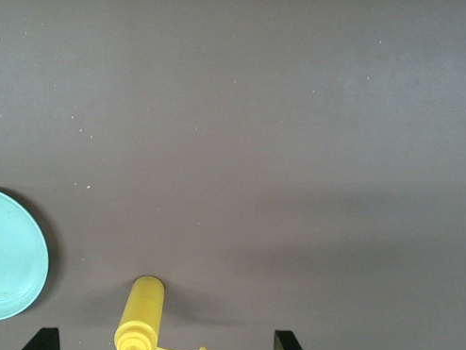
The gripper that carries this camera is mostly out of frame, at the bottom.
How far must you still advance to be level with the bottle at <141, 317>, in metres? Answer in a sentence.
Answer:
Along where the gripper points, the separation between its tips and the bottle at <141, 317> is 0.229m.
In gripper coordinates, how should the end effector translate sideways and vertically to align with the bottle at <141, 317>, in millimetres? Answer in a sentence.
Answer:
In gripper coordinates, pointing the fingers straight at the bottle at <141, 317> calls for a shift of 45mm left and 91mm down.
